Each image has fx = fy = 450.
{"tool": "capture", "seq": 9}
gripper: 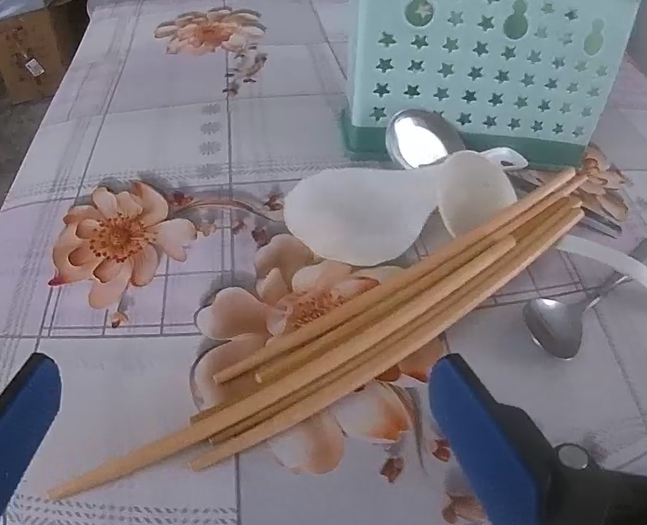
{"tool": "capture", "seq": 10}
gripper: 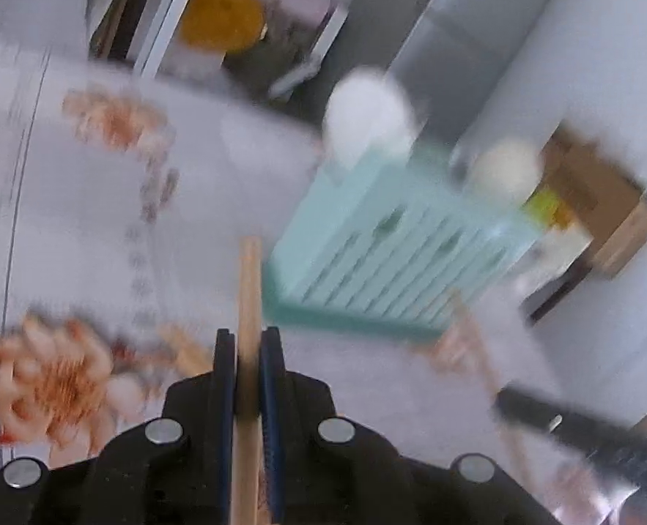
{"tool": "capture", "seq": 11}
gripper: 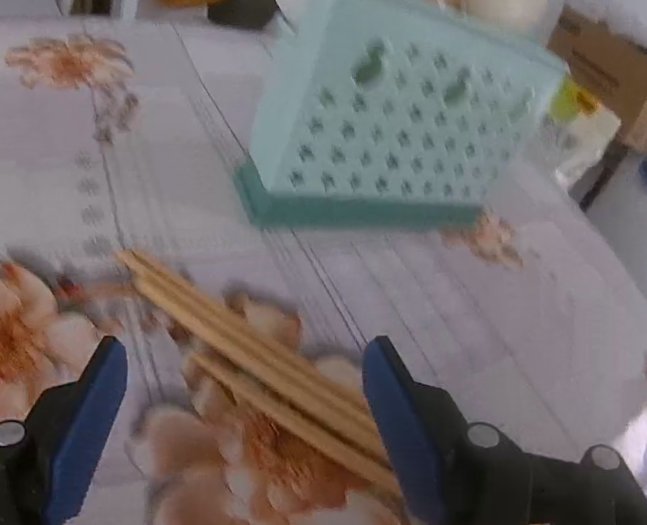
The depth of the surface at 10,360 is 14 centimeters.
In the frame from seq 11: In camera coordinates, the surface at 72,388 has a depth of 8 centimeters.
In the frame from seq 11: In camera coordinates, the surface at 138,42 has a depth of 37 centimeters.
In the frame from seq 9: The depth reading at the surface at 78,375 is 17 centimeters.
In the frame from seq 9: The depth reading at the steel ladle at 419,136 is 25 centimeters.
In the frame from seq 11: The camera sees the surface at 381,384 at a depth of 11 centimeters.
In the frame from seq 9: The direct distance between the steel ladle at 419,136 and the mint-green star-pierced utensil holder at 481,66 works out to 6 centimeters.
